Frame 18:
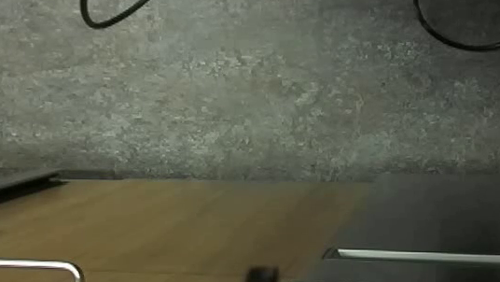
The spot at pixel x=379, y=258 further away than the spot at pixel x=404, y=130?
Nope
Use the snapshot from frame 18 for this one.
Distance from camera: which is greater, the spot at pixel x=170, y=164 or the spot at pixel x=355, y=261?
The spot at pixel x=170, y=164
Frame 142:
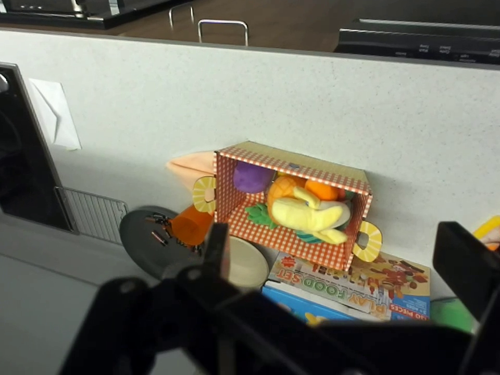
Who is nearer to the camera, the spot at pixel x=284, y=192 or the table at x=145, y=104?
The spot at pixel x=284, y=192
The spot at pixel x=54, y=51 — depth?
Approximately 0.80 meters
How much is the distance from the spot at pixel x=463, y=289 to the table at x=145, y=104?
Approximately 0.74 meters
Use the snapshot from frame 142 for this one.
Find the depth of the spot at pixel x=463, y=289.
Approximately 0.14 meters
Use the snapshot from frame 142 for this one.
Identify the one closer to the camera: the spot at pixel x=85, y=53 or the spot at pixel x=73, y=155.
The spot at pixel x=85, y=53
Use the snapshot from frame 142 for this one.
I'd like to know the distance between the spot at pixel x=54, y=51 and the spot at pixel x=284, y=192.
Approximately 0.57 meters
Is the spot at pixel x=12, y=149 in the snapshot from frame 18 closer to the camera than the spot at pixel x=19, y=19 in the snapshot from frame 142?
Nope
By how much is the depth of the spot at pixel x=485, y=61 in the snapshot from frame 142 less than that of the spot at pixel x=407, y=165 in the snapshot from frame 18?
0.69 meters
